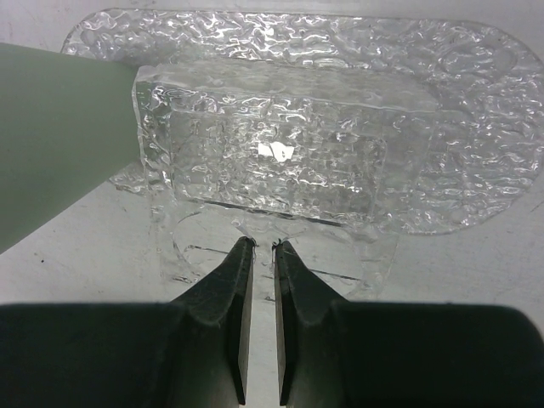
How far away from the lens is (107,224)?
0.855 feet

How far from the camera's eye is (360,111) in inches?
6.90

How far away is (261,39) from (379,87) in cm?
6.9

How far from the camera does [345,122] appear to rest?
180 millimetres

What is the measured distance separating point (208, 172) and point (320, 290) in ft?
0.472

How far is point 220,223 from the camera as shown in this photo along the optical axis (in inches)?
9.27

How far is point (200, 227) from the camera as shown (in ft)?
0.788

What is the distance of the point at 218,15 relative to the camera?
0.596 ft

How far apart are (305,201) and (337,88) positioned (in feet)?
0.224

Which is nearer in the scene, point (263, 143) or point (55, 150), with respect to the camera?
point (55, 150)

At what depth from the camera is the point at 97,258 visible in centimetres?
27.8

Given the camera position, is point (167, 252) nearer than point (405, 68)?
No

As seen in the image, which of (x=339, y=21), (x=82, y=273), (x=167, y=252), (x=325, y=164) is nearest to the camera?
(x=339, y=21)

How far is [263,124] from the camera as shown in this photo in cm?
19.0

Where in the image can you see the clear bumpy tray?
[476, 127]

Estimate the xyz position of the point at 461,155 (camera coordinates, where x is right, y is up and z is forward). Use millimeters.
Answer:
(105, 26, 183)

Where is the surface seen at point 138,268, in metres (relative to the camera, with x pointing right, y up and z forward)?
(-0.107, -0.053, 0.272)

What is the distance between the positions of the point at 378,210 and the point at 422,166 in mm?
36
